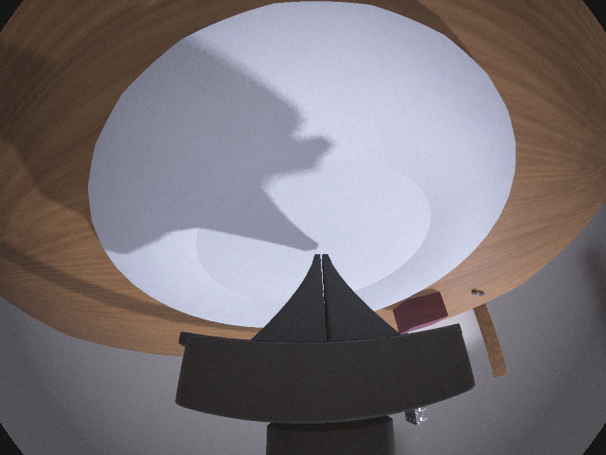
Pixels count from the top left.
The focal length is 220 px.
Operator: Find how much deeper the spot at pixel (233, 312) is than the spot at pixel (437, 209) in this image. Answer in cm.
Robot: About 6.7 centimetres.
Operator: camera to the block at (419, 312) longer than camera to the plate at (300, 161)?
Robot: yes
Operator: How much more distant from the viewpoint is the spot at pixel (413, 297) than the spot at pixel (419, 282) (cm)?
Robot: Depth difference is 7.8 centimetres.
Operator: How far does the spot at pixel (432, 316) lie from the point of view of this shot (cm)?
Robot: Roughly 24.0 centimetres from the viewpoint.
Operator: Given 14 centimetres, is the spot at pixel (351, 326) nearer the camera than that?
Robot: yes
